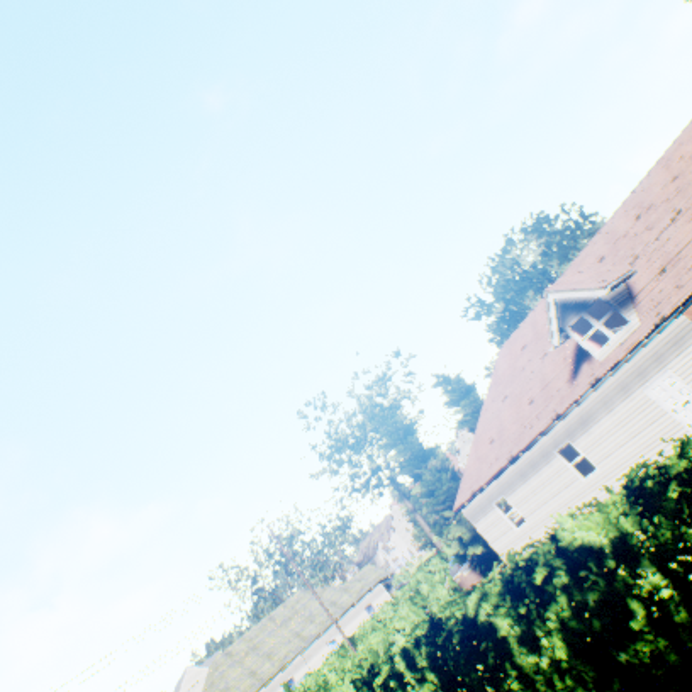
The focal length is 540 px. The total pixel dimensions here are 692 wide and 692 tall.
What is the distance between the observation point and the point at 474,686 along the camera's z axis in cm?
945

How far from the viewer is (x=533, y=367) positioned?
25751 mm

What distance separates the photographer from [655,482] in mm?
6632

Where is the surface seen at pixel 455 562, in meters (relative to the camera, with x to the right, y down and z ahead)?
(5.97, 12.00, 31.35)

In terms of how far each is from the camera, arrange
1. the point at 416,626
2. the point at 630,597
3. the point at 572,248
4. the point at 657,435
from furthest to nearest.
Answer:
the point at 572,248
the point at 657,435
the point at 416,626
the point at 630,597

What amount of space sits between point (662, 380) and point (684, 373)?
0.80 m

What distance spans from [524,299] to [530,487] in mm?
15126

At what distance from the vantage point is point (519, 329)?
28.4m

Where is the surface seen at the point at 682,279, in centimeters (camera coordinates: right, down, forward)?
(1087, -223, 1829)

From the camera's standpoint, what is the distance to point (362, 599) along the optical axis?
53.6 meters

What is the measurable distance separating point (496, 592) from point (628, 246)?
1749 cm

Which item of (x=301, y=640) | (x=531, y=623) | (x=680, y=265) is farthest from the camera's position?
(x=301, y=640)

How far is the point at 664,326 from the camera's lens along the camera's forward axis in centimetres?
1847

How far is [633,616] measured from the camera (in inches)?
291

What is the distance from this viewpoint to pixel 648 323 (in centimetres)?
1918

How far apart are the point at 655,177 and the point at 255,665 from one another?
157ft

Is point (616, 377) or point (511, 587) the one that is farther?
point (616, 377)

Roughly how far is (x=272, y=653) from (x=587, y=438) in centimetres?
3916

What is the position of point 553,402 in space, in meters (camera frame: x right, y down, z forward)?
(8.49, 2.29, 23.14)

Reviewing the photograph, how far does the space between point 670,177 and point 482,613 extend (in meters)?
18.5

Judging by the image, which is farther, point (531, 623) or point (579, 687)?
point (531, 623)

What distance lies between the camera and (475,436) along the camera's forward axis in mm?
29158

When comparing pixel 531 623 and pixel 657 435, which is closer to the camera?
pixel 531 623
